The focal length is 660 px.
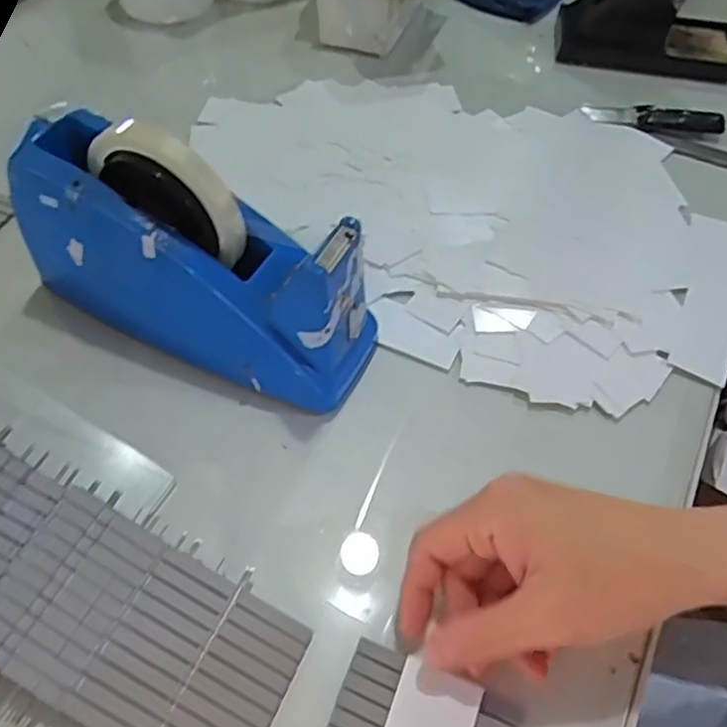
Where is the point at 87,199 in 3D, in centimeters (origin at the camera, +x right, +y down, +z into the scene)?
(-14.5, -8.7, 34.0)

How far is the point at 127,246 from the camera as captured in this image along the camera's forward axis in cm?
34.7

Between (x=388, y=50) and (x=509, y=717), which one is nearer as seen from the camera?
(x=509, y=717)

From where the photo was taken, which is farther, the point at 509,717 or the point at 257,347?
the point at 257,347

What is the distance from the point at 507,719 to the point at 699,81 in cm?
55.5

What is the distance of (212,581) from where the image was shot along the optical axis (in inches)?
12.20

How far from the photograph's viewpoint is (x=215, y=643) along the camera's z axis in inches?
11.62

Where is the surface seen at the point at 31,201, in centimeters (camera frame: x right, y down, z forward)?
(-18.3, -9.0, 35.5)

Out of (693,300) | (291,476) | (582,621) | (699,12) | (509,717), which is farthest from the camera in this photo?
(699,12)

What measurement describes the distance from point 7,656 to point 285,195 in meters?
0.343

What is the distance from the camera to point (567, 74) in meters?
0.591

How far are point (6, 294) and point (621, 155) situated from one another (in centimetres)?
46.2

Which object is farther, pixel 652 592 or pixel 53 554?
pixel 53 554

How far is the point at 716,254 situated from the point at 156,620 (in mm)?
436

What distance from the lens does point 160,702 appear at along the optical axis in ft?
0.917

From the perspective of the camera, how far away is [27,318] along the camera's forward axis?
0.407 meters

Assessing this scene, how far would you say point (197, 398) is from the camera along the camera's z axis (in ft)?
1.238

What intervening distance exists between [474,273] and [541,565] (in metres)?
0.216

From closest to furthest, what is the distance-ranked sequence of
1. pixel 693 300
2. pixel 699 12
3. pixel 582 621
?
1. pixel 582 621
2. pixel 693 300
3. pixel 699 12

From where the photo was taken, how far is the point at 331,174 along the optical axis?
48.9 centimetres

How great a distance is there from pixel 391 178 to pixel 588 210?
5.69 inches

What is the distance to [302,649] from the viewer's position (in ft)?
0.995

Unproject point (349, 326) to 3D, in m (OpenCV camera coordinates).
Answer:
(-0.008, -0.021, 0.361)
